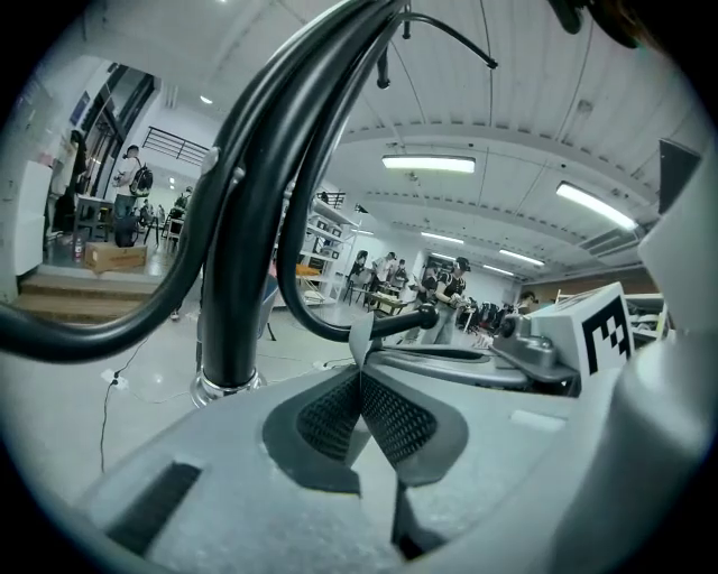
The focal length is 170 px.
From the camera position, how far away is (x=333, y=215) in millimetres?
3182

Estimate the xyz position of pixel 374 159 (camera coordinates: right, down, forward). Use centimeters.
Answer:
(25.5, -216.6, 256.1)

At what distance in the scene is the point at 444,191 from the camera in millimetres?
2848

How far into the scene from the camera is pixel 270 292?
1067mm

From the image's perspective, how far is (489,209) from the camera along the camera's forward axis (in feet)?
8.99

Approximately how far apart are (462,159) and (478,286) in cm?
439.3

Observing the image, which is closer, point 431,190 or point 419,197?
point 431,190

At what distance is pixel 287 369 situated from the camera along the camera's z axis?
1.53 m

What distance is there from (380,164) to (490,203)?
7.126 ft

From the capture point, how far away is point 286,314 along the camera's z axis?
2598 millimetres

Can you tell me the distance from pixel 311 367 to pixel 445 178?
3.46 metres

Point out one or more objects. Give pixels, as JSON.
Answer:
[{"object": "thin grey strip", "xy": [359, 334]}, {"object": "rack pole", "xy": [237, 279]}]

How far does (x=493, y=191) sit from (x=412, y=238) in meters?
2.55

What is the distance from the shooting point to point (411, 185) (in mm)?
3093

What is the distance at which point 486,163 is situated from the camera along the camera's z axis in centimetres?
168.8

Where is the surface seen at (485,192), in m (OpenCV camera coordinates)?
(2.157, -1.579, 2.311)
